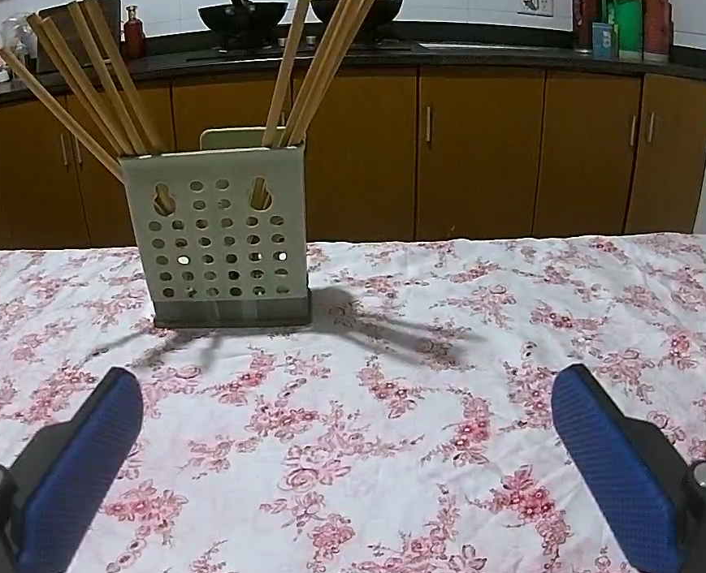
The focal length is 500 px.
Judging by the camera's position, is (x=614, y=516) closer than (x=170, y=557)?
Yes

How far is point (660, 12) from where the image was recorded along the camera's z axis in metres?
1.536

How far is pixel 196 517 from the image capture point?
0.235 metres

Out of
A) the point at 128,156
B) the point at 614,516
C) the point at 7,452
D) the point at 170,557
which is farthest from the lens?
the point at 128,156

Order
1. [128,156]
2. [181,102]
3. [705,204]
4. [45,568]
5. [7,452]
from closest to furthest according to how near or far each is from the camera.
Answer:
[45,568], [7,452], [128,156], [181,102], [705,204]

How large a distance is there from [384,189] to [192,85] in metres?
0.694

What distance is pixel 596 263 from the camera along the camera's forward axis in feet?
1.592

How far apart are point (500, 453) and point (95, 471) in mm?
236

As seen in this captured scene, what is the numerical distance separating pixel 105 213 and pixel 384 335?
1.503 m

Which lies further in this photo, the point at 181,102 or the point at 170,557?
the point at 181,102

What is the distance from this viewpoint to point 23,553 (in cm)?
5.9

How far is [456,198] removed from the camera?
1.599 meters

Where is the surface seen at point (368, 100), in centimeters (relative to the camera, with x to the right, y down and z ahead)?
(4.7, -56.0, 143.3)

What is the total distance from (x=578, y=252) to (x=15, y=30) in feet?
7.466

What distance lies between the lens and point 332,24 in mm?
268

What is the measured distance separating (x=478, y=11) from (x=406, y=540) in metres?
2.077

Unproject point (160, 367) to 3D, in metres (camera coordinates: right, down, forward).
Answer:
(-0.140, 0.061, 0.345)

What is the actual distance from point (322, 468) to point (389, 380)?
0.090 meters

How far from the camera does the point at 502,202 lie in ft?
5.289

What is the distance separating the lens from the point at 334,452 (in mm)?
279

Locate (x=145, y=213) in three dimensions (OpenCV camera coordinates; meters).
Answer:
(-0.153, -0.051, 0.342)

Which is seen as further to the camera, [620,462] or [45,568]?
[620,462]

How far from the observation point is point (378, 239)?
165.9 cm
